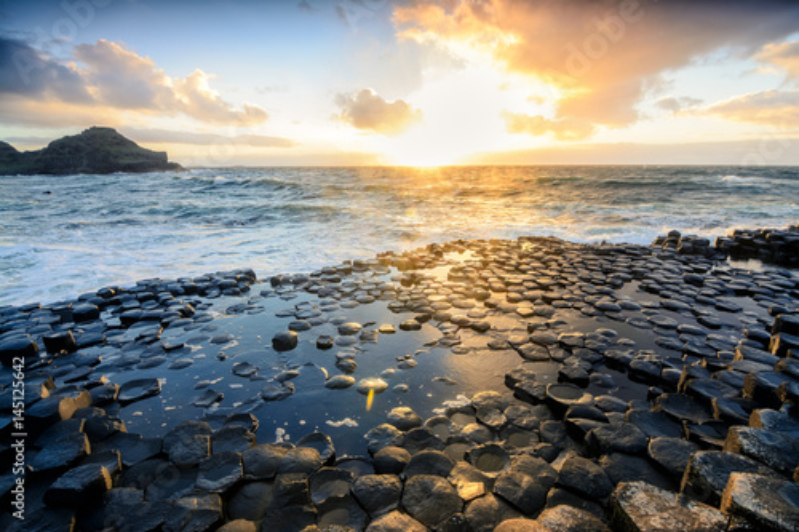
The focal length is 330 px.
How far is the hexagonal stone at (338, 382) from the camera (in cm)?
400.8
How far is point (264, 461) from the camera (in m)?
2.699
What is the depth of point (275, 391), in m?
3.857
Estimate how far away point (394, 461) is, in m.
2.768
